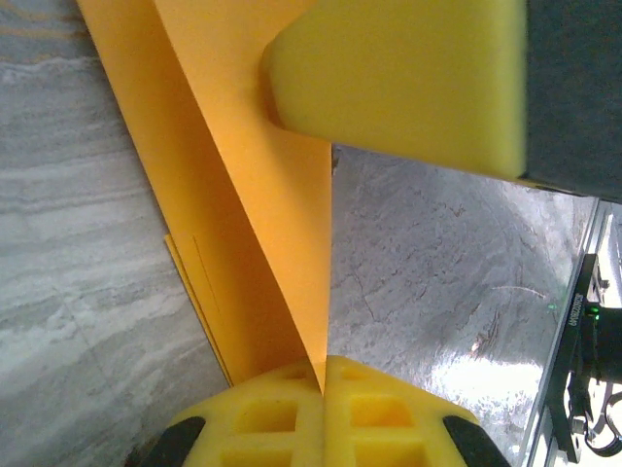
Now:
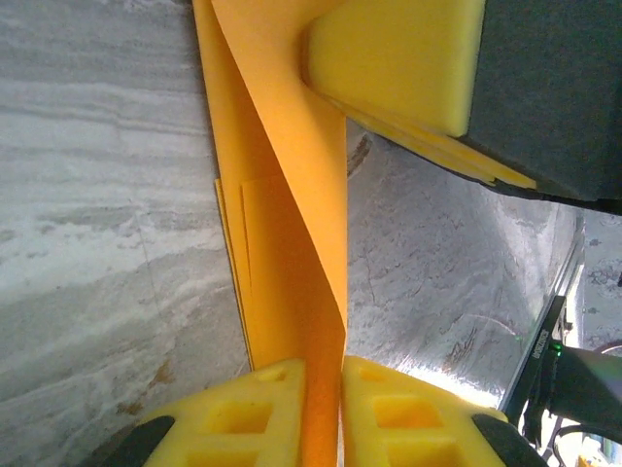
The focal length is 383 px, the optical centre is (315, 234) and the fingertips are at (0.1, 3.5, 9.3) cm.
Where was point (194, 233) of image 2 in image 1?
[142, 304]
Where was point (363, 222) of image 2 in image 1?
[346, 238]
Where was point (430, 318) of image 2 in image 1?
[442, 317]
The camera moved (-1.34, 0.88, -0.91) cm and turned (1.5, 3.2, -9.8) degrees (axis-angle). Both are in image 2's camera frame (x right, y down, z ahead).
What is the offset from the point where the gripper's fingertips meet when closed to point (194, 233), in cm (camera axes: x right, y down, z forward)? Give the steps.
In image 1: (142, 304)
Lens distortion: small
Corrected for the turn = (142, 304) rotated by (-1.5, -3.2, 9.8) degrees = (104, 283)
Shift in x = 104 - 194 = -90 px
Pixels from centre = 104 - 315 = -211 px
Depth = (focal length · move right - pixels from centre · move ahead) / shift = (383 · (-1.34) - (-211) · (-0.91)) / (-90) = (-513.22 - 192.01) / (-90) = -705.23 / (-90) = 7.8 cm
Right of the camera = (x - centre x) · depth / focal length = (194 - 315) · 7.8 / 383 = -2.5 cm
Down from the camera = (y - centre y) · depth / focal length = (233 - 234) · 7.8 / 383 = 0.0 cm
Offset = (right, down, depth) - fingertips = (-2.5, 0.0, 7.8) - (0.1, 3.5, 9.3) = (-2.6, -3.5, -1.5) cm
Between the fingers? no
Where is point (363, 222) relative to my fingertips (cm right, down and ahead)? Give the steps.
In image 1: (346, 238)
Lens distortion: small
Corrected for the turn = (346, 238) rotated by (-1.5, -3.2, 9.8) degrees = (323, 251)
Shift in x = 323 - 363 = -40 px
Pixels from centre = 323 - 315 = 8 px
Depth = (focal length · move right - pixels from centre · move ahead) / shift = (383 · (-1.34) - 8 · (-0.91)) / (-40) = (-513.22 - (-7.28)) / (-40) = -505.94 / (-40) = 12.6 cm
Right of the camera = (x - centre x) · depth / focal length = (363 - 315) · 12.6 / 383 = 1.6 cm
Down from the camera = (y - centre y) · depth / focal length = (222 - 234) · 12.6 / 383 = -0.4 cm
Offset = (right, down, depth) - fingertips = (1.6, -0.4, 12.6) - (0.1, 3.5, 9.3) = (1.5, -3.9, 3.3) cm
Between the fingers? no
